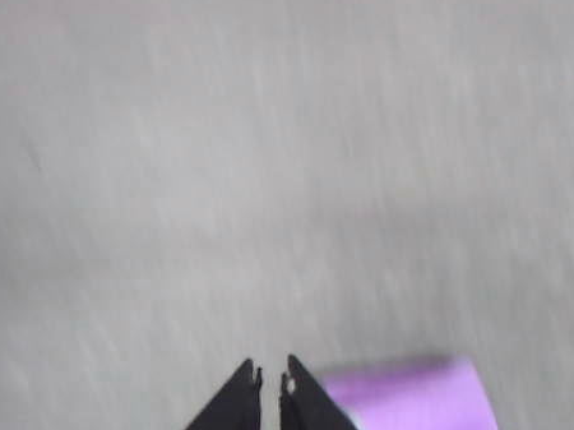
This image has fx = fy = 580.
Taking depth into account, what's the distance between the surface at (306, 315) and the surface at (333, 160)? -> 13.4 centimeters
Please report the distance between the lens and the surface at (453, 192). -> 49.6 centimeters
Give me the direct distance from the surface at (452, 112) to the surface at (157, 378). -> 34.4 centimeters
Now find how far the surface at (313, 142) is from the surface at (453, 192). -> 12.7 centimeters
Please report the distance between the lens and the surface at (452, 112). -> 53.1 centimeters
